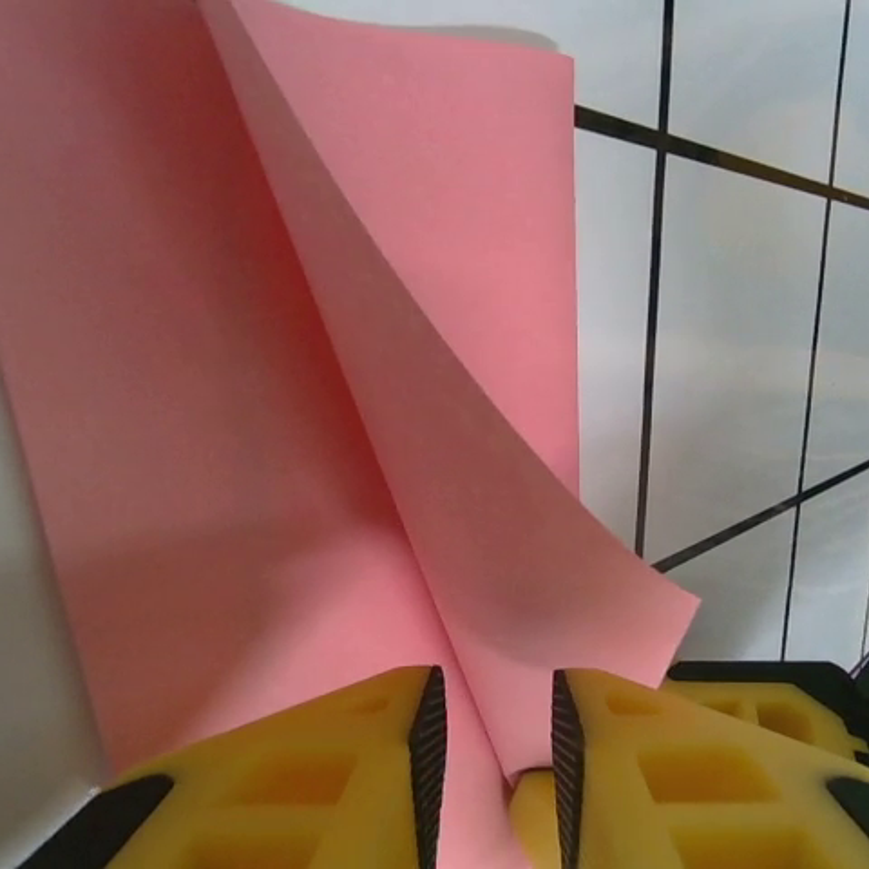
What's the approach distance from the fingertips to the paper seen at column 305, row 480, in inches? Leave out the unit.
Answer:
0.8
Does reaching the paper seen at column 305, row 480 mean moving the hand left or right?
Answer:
left
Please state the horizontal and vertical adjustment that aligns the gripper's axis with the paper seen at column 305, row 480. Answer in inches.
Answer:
left: 1.1, up: 0.8
